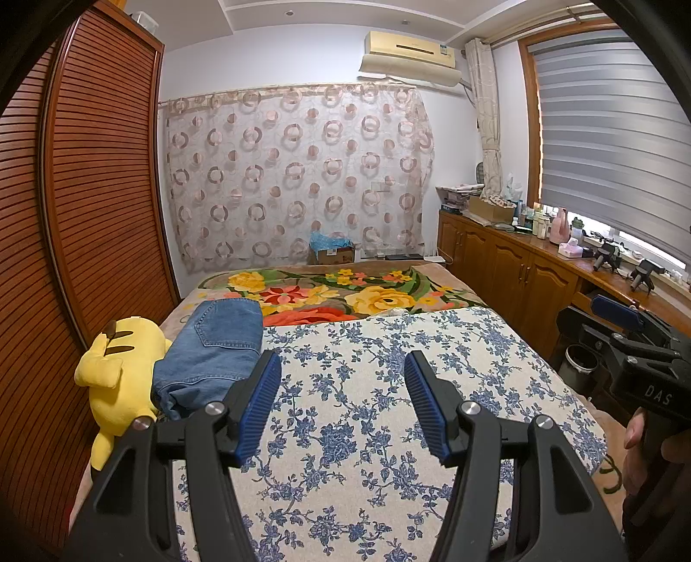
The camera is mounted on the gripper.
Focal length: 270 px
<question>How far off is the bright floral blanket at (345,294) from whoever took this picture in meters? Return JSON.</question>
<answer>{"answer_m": 1.30}</answer>
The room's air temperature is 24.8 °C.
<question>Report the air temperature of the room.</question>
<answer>The room's air temperature is 24.8 °C.</answer>
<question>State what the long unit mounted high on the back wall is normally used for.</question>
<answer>Cooling or heating the room</answer>
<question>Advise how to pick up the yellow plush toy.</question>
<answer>Grip its soft body gently</answer>
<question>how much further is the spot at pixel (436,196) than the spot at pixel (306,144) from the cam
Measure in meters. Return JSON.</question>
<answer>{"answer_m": 0.36}</answer>
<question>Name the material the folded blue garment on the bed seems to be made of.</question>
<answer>Denim</answer>
